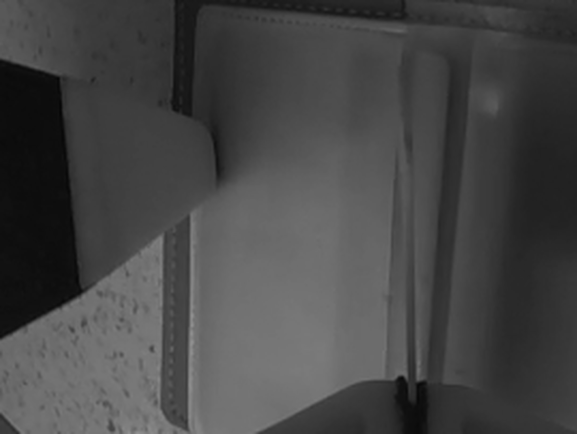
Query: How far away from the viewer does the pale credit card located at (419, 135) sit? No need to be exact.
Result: about 15 centimeters
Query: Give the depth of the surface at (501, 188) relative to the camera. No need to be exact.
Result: about 14 centimeters
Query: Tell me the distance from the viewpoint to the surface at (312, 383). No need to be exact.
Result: about 19 centimeters
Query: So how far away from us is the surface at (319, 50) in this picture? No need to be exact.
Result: about 17 centimeters
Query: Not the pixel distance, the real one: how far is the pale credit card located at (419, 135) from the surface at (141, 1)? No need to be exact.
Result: about 10 centimeters
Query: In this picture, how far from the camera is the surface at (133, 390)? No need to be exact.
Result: about 25 centimeters
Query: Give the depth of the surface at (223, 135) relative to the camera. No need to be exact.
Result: about 20 centimeters
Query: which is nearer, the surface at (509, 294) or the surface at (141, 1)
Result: the surface at (509, 294)
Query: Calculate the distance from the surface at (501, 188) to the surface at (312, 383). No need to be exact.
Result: about 7 centimeters
